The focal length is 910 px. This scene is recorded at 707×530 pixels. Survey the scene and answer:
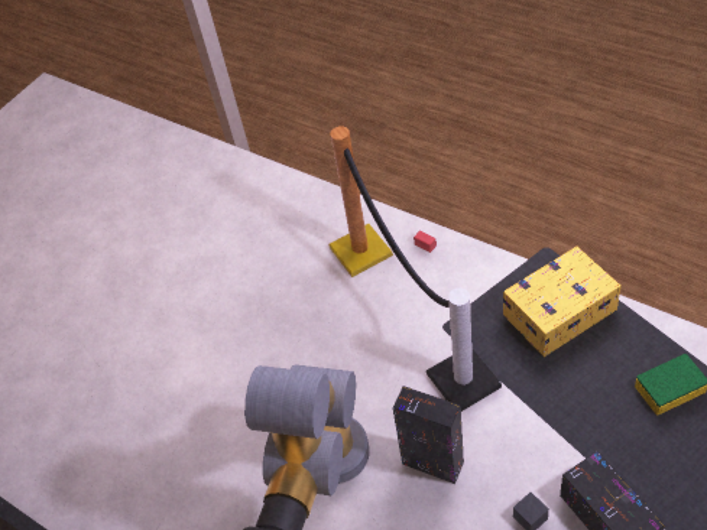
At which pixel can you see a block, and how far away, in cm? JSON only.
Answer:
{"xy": [531, 513], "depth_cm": 127.7}

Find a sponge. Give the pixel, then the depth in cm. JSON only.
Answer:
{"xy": [671, 384], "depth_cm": 137.4}

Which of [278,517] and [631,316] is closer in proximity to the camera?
[278,517]

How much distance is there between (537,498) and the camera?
128.8 cm

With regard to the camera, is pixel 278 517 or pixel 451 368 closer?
pixel 278 517

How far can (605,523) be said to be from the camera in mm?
1221

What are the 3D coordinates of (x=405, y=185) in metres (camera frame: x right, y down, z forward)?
(0.164, -0.251, 2.868)

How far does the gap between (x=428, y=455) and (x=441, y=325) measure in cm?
27.3

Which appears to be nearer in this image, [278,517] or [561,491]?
[278,517]

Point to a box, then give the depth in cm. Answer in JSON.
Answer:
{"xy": [610, 510], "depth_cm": 123.0}

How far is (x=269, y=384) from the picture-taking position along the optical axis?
1084mm

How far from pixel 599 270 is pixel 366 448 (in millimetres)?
470

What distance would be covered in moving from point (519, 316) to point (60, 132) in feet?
3.561

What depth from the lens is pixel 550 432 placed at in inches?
54.50

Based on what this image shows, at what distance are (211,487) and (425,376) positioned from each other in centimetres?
37.4

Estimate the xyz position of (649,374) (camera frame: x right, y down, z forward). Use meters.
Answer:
(0.445, 0.164, 1.389)

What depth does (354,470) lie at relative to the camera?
1.356 m

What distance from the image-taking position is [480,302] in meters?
1.543

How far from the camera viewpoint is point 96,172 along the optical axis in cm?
185.3

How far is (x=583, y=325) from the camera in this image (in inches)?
57.83
